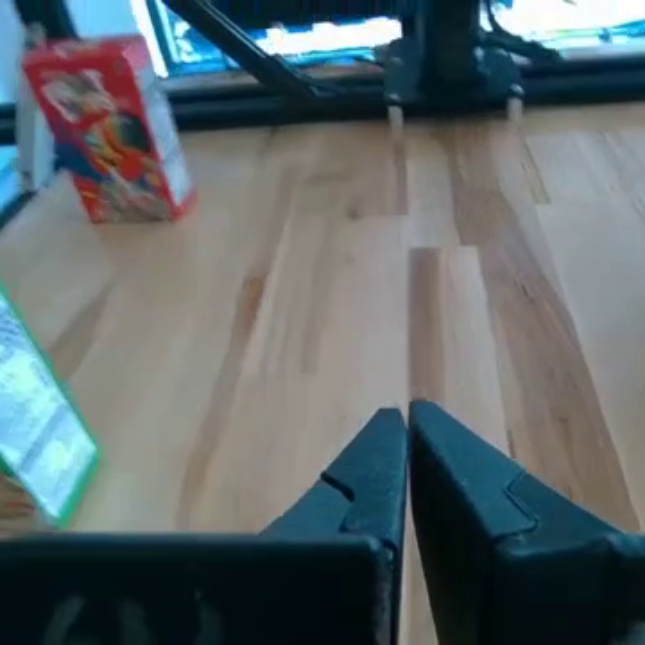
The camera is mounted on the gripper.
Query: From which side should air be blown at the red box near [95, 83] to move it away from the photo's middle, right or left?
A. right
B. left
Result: A
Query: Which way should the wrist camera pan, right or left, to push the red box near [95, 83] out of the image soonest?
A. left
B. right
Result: B
